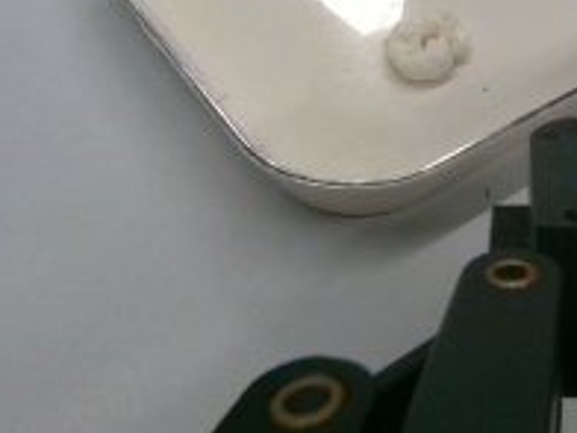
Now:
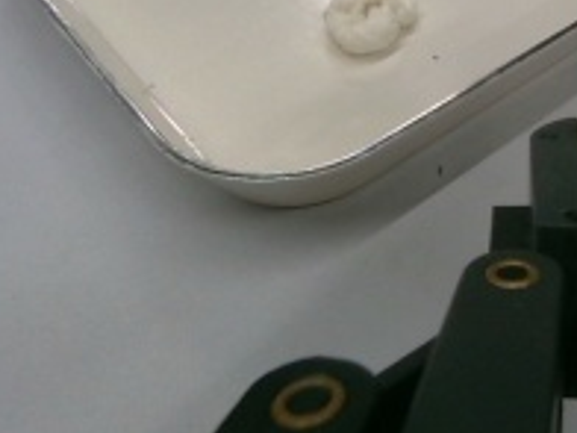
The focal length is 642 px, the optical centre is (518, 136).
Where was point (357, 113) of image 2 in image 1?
[412, 134]
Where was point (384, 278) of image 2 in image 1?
[435, 286]
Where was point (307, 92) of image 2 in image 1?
[367, 112]
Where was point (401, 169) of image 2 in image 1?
[452, 188]
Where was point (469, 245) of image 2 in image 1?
hidden
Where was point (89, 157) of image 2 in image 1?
[167, 157]
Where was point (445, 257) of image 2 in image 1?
hidden
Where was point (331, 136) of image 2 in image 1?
[388, 154]
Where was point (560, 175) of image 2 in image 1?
on the gripper
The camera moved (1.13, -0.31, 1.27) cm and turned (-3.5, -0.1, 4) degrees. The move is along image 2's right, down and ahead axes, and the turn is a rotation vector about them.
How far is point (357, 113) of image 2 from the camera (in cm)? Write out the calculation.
Same point in image 1: (412, 134)
Lens distortion: small
Corrected for the turn = (412, 134) rotated by (3.5, 0.1, -4) degrees = (412, 102)
Parallax in x = 412 - 357 = 55 px
Pixels from centre = 412 - 518 = -106 px
Depth = (focal length * move right - pixels from centre * move ahead) / parallax = (642 * 1.13 - (-106) * 1.27) / 55 = (725.46 - (-134.62)) / 55 = 860.08 / 55 = 15.6 cm
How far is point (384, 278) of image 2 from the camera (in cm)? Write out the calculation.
Same point in image 1: (435, 286)
Lens distortion: small
Corrected for the turn = (435, 286) rotated by (3.5, 0.1, -4) degrees = (446, 250)
Parallax in x = 446 - 384 = 62 px
Pixels from centre = 446 - 518 = -72 px
Depth = (focal length * move right - pixels from centre * move ahead) / parallax = (642 * 1.13 - (-72) * 1.27) / 62 = (725.46 - (-91.44)) / 62 = 816.9 / 62 = 13.2 cm
